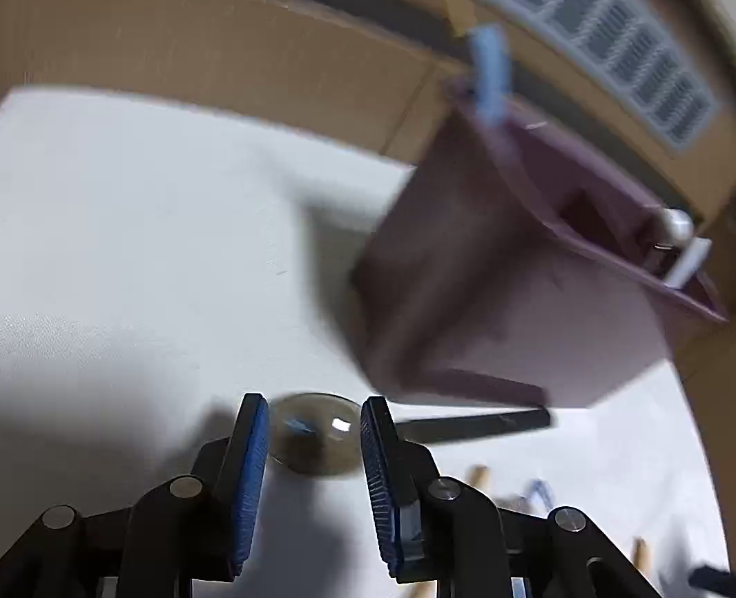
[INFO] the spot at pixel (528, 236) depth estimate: 0.11 m
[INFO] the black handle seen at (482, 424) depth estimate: 0.19 m
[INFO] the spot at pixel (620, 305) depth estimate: 0.14 m
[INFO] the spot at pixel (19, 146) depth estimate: 0.16 m
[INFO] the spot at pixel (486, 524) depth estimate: 0.07 m
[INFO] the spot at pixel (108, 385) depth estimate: 0.12 m
